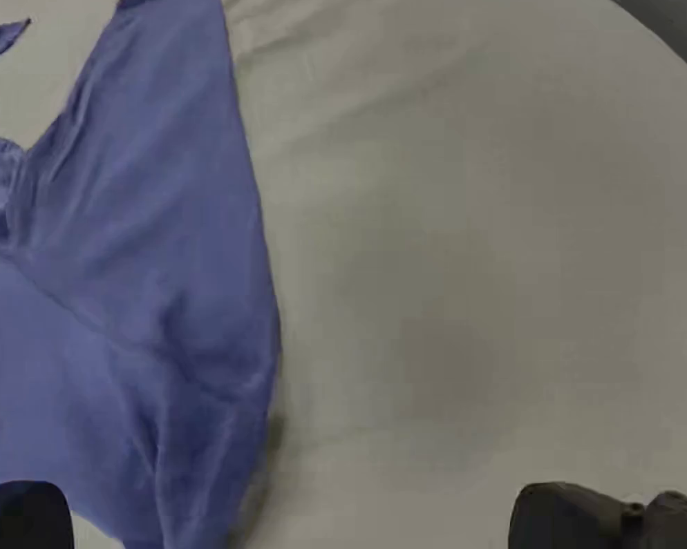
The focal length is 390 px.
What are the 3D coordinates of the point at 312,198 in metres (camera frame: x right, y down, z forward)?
(-0.016, -0.040, 0.206)

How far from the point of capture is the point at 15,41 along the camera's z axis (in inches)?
13.56

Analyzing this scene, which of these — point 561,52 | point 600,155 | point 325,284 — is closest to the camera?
point 325,284

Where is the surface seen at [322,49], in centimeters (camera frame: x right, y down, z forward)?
(-1.2, -17.5, 27.5)

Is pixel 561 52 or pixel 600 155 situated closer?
pixel 600 155

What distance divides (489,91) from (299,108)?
13.6 cm

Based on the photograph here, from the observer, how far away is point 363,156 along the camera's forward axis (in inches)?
8.63

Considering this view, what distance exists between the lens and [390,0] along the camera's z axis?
0.322 metres

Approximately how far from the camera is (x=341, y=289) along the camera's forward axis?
0.184m

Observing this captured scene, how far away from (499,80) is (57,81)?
15.28 inches

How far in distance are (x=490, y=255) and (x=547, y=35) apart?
10.96 inches

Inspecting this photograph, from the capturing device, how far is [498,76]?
0.865 ft

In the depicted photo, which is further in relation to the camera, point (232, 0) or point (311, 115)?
point (232, 0)

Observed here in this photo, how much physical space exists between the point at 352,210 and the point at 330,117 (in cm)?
7.4

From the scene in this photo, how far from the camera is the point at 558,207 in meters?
0.206

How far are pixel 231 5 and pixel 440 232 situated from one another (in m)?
0.314

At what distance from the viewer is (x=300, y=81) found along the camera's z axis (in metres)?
0.254

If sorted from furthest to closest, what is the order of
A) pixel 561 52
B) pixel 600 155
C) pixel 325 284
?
pixel 561 52
pixel 600 155
pixel 325 284

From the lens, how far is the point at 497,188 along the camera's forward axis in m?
0.211

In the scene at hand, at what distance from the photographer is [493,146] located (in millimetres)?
227

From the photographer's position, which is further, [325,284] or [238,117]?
[238,117]

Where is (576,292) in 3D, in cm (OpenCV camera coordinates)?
(12.3, 0.8, 18.6)

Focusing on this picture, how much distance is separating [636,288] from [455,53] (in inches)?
8.44
